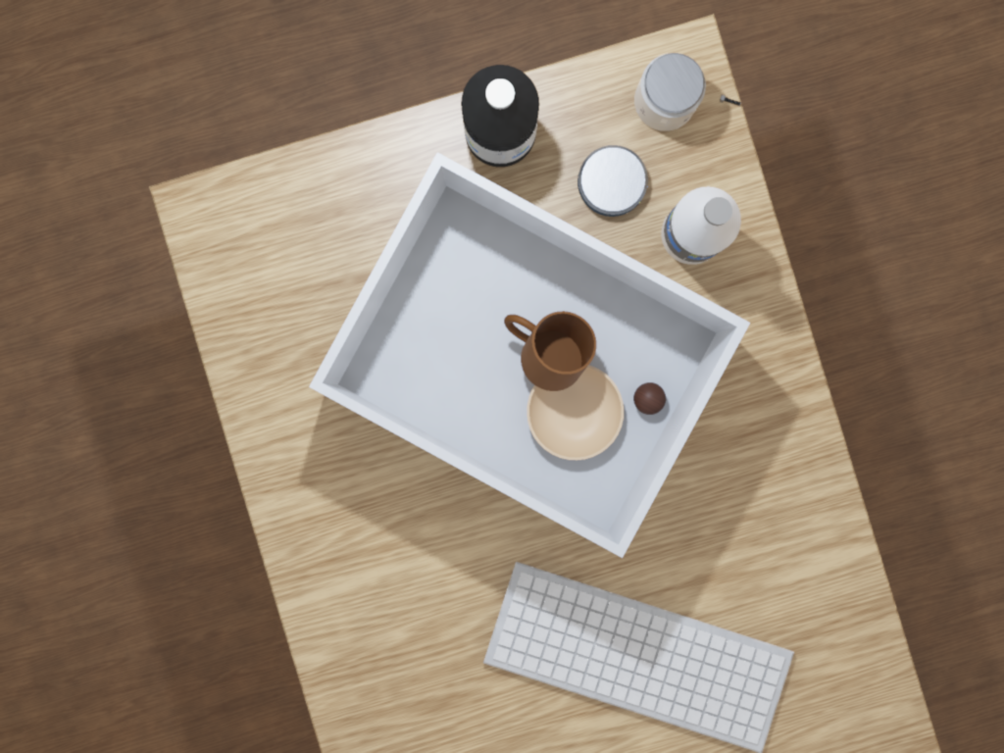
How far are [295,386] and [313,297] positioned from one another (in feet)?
0.368

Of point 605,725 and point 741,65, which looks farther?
point 741,65

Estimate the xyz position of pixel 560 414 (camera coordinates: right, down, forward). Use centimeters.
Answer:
(7.2, 4.6, 245.2)

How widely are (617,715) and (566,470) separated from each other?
0.308m

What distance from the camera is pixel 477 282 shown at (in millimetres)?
2458

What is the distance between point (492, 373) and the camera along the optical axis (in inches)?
96.70

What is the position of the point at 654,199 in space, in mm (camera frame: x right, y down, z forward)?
(188, -218, 2462)

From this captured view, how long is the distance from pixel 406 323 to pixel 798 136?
3.852ft

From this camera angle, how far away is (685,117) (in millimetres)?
2363

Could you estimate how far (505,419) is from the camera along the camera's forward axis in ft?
8.057

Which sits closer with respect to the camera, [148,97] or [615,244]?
[615,244]

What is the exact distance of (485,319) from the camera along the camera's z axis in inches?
96.73

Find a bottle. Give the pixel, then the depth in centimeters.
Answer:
(701,225), 222.5 centimeters

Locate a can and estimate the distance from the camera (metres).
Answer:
(612, 180), 2.427 metres

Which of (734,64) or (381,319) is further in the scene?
(734,64)

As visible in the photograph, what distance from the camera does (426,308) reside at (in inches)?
96.74

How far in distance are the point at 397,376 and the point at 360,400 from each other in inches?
5.14

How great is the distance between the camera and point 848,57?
3.394 m

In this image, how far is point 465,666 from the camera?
2455 mm
